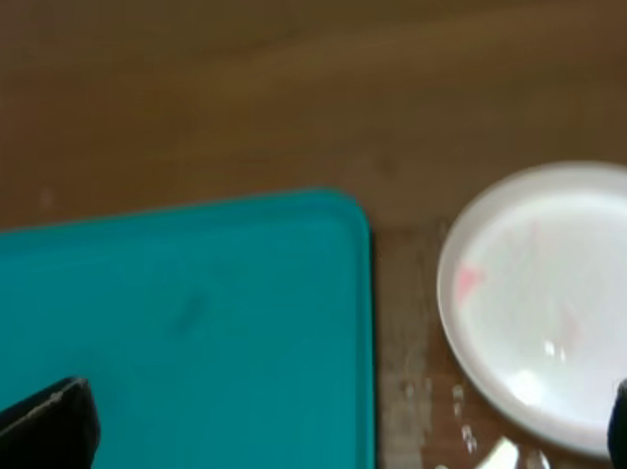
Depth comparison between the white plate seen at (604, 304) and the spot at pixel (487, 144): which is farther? the spot at pixel (487, 144)
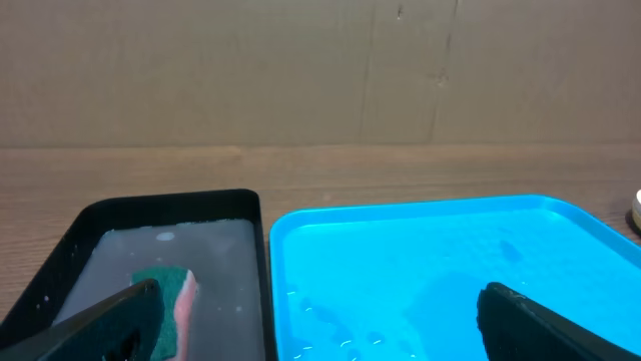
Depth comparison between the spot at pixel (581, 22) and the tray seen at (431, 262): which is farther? the spot at pixel (581, 22)
